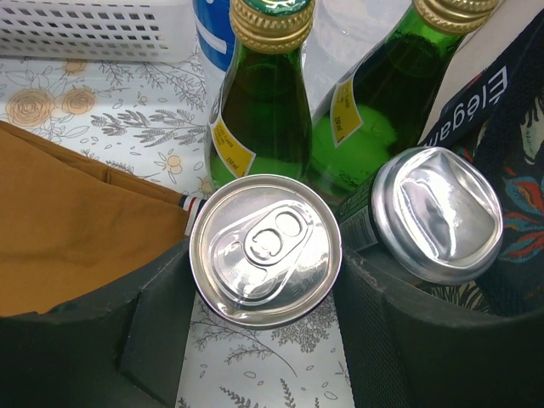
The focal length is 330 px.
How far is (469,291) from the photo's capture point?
0.524ft

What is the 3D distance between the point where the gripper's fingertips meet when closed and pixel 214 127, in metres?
0.07

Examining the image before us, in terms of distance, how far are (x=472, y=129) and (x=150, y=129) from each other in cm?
24.3

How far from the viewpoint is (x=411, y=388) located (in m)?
0.07

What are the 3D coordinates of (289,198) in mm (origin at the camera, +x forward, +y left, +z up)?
(125, -9, 3)

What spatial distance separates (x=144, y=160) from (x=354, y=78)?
0.611ft

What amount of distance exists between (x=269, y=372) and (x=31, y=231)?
0.19 metres

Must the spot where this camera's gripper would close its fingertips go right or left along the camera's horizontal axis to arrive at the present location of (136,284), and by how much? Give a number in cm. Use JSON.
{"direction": "left", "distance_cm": 3.5}

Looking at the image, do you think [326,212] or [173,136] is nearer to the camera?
[326,212]

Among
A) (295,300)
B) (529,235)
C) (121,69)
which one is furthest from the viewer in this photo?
(121,69)

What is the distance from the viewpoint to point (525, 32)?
0.555ft

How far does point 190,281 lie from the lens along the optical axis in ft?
0.45

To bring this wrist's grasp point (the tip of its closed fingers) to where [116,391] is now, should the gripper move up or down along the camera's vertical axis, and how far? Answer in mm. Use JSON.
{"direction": "down", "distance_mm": 23}

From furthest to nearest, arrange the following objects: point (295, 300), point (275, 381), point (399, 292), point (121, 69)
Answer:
point (121, 69)
point (275, 381)
point (295, 300)
point (399, 292)

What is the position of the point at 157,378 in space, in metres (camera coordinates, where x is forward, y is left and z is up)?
(0.099, 0.032, -0.051)

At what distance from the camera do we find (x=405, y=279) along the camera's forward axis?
0.13m

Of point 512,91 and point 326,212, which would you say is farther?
point 512,91

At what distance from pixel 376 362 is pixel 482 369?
0.04 meters

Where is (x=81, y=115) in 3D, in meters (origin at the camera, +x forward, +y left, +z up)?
(0.288, 0.161, 0.080)

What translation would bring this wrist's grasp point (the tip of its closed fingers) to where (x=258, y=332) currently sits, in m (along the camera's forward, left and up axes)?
(0.097, 0.003, -0.075)

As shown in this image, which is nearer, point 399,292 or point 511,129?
point 399,292

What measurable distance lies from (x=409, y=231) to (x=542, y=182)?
7.9 centimetres

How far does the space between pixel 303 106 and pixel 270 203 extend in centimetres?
6.1

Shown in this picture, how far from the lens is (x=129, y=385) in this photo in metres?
0.08

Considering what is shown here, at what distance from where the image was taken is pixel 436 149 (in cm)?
13.1

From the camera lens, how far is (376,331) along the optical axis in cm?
8.7

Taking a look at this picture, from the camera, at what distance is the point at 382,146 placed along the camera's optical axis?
178 mm
